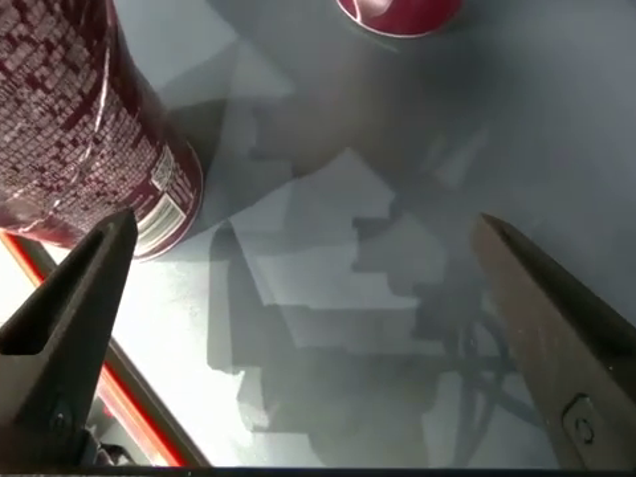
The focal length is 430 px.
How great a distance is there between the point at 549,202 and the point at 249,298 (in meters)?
0.148

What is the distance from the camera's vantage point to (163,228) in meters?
0.172

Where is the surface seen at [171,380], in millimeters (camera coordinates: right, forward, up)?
(-63, 179, -61)

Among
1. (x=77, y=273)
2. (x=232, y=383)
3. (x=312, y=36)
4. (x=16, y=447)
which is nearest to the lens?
(x=16, y=447)

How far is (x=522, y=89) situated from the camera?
22.7 cm

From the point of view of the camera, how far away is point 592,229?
21.4 cm

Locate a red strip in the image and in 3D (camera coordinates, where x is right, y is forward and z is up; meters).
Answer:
(126, 408), at (-0.082, 0.177, -0.073)

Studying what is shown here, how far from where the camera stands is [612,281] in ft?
0.685

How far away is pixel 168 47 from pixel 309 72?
0.074 meters

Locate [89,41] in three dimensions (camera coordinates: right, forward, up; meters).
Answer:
(-0.047, 0.084, 0.041)

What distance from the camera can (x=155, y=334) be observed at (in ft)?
0.600

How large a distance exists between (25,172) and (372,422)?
158 millimetres

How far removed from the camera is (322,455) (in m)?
0.178

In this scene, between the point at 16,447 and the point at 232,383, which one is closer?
the point at 16,447

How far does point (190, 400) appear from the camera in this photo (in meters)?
0.178

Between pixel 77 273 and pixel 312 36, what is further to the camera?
pixel 312 36

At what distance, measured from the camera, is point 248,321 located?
18.7cm

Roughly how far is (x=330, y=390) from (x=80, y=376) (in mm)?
122
